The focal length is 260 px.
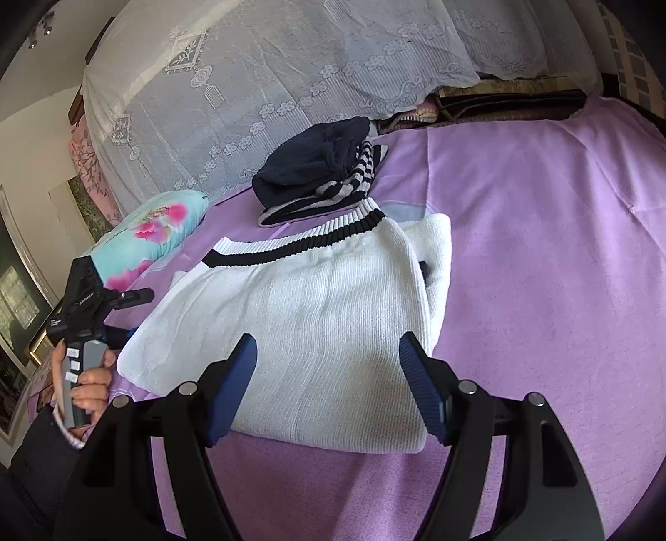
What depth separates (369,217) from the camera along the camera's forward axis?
0.261m

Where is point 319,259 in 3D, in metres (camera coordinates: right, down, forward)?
(-0.010, -0.011, 0.242)

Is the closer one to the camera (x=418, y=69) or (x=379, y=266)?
(x=379, y=266)

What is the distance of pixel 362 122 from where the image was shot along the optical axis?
389 mm

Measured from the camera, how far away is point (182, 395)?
67mm

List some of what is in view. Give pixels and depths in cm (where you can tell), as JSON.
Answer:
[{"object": "turquoise floral pillow", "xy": [153, 232], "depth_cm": 55.1}, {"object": "white lace cover", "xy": [291, 62]}]

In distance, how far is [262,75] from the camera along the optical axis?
546mm

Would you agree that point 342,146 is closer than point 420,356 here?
No

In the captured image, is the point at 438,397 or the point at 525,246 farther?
the point at 525,246

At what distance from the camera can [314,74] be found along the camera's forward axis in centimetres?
51.6

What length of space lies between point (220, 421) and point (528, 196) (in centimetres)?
31.3

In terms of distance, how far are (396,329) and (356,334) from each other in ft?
0.084

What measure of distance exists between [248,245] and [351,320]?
23.9cm

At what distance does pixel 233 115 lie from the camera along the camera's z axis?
0.635 meters

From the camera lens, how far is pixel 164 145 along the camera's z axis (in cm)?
70.7

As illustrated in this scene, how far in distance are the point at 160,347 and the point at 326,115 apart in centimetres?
63.8

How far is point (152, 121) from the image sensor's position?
644mm

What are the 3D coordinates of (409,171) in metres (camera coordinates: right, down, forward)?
(0.121, -0.153, 0.356)
